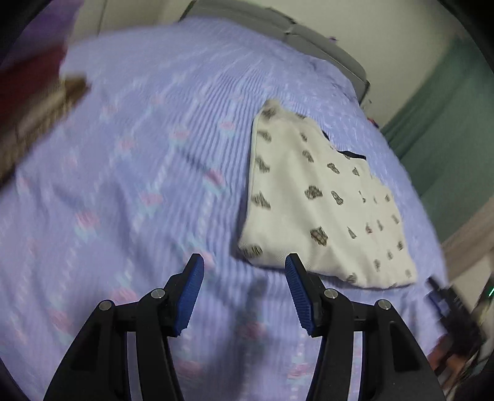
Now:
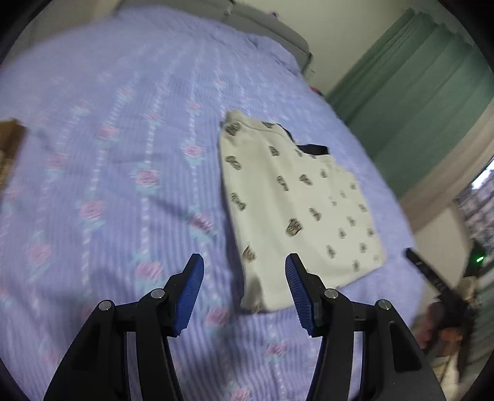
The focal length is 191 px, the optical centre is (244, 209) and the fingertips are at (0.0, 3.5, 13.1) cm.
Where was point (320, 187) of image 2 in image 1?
[349, 180]
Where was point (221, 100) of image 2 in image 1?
[265, 98]
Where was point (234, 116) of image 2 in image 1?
[272, 103]
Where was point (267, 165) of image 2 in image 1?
[295, 146]
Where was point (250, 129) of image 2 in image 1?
[285, 118]
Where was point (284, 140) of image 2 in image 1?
[317, 133]
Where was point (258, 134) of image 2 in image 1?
[291, 123]
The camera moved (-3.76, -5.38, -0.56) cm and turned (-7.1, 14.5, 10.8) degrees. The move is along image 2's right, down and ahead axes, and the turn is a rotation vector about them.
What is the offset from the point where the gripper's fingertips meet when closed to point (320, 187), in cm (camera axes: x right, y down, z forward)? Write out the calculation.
Same point in image 1: (349, 180)
Lens distortion: too large to triangulate
Depth by eye ≈ 28.3 cm
Right of the camera ≈ 12.1 cm
Down from the camera ≈ -3.5 cm
Offset = (right, down, depth) - fingertips = (12.1, -3.5, 28.3) - (0.0, 3.5, 13.1) = (12.1, -7.0, 15.2) cm
Between the fingers? no
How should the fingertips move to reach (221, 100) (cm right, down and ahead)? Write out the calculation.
Same point in image 1: (265, 98)
Lens distortion: too large to triangulate
Depth by eye ≈ 26.9 cm
Right of the camera ≈ -3.7 cm
Down from the camera ≈ -17.6 cm
Offset = (right, down, depth) - fingertips = (-3.7, -17.6, 26.9) - (0.0, 3.5, 13.1) = (-3.7, -21.1, 13.8) cm
Between the fingers? no
